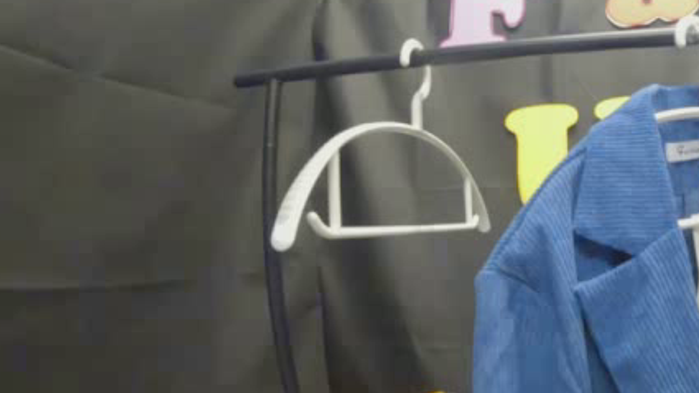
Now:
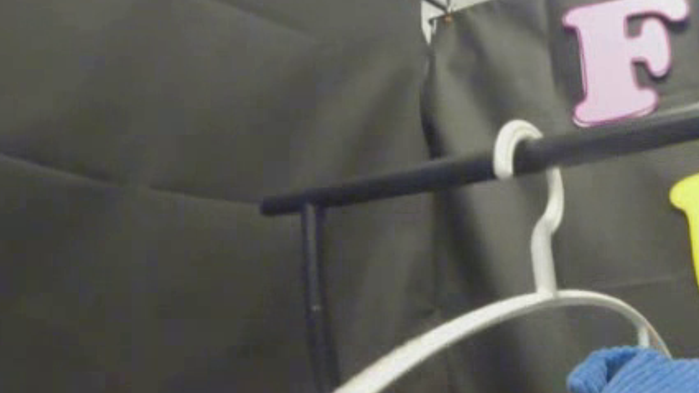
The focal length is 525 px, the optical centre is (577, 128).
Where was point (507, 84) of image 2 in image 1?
[387, 17]
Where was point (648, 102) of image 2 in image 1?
[502, 41]
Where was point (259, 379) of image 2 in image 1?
[170, 243]
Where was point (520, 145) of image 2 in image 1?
[413, 51]
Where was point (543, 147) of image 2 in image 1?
[427, 54]
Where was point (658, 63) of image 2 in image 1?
[512, 16]
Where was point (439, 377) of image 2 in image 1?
[308, 254]
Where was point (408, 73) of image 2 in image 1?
out of view
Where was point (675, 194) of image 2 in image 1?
[509, 120]
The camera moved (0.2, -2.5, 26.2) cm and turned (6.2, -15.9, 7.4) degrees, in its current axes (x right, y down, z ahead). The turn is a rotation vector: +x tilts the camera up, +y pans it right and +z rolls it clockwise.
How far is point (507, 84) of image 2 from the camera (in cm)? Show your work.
In image 1: (387, 17)
Lens distortion: too large to triangulate
Estimated depth: about 114.0 cm
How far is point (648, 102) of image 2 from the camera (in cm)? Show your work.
In image 1: (502, 41)
Lens distortion: too large to triangulate
Estimated depth: about 101.7 cm
